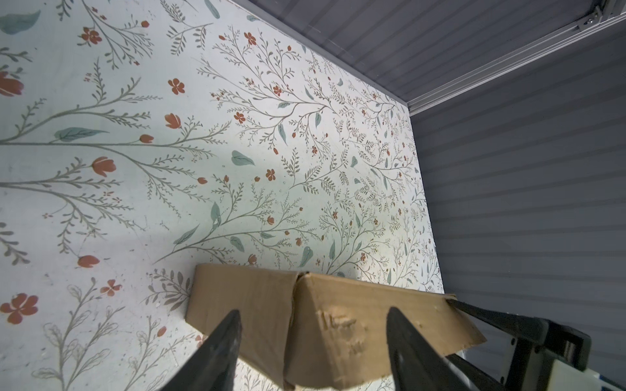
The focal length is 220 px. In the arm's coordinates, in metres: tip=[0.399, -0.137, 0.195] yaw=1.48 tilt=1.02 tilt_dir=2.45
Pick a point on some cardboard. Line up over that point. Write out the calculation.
Cardboard: at (314, 319)
Going straight down, the gripper lands at: (207, 298)
Error right in the image: about 0.011 m
Error up in the image: about -0.001 m
Image right, in the arm's axes = (cos(yaw), sin(yaw)) = (cos(1.48), sin(1.48)) = (0.091, 0.996)
Image up, in the arm's axes = (-sin(yaw), cos(yaw)) = (-0.996, 0.091)
Move = error right * image right + error up * image up = 0.011 * (0.091, 0.996) + (-0.001) * (-0.996, 0.091) = (0.002, 0.011) m
Goal = tip + move = (0.399, -0.137) + (0.002, 0.011) = (0.401, -0.126) m
Length of the move = sqrt(0.002^2 + 0.011^2) = 0.011 m
Already lined up (within 0.02 m)? 0.011 < 0.02, so yes
